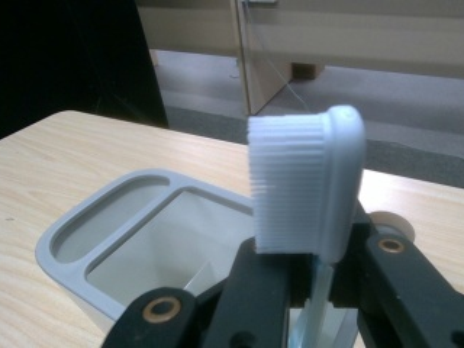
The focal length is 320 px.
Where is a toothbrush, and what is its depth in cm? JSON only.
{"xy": [313, 183], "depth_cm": 6.0}
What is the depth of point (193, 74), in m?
2.480
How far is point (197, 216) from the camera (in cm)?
19.1
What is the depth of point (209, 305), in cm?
6.5
